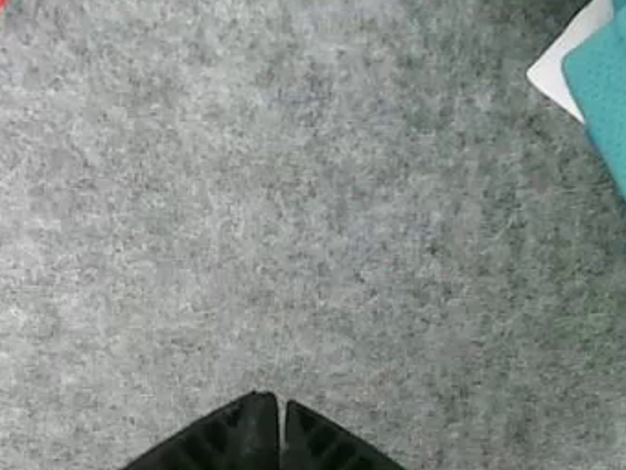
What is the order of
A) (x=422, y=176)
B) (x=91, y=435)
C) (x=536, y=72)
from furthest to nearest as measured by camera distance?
(x=91, y=435)
(x=422, y=176)
(x=536, y=72)

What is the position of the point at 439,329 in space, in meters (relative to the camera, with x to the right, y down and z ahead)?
(0.033, 0.024, 0.213)

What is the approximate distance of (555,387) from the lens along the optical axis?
218 mm

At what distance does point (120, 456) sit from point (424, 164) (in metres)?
0.12

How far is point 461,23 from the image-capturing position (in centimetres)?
17.9

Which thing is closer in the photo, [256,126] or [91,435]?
[256,126]

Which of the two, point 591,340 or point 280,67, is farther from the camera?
point 591,340

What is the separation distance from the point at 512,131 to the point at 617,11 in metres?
0.05

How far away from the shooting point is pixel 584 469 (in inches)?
9.02

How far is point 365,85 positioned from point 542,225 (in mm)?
55

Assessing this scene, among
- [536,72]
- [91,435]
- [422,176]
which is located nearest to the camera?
[536,72]

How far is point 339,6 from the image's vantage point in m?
0.18

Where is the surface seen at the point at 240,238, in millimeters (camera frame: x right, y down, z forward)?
(-18, 1, 205)

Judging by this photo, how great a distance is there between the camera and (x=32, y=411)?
23.4 cm

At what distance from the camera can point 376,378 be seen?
220mm

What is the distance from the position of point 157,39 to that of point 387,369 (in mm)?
101

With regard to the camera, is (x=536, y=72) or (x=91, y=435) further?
(x=91, y=435)

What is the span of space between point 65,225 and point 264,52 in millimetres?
66

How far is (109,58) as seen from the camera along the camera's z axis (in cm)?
18.8

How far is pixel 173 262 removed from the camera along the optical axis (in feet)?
0.68

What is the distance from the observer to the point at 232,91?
0.620 feet

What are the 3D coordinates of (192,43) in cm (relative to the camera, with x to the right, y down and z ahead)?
(-2.6, -4.2, 18.5)
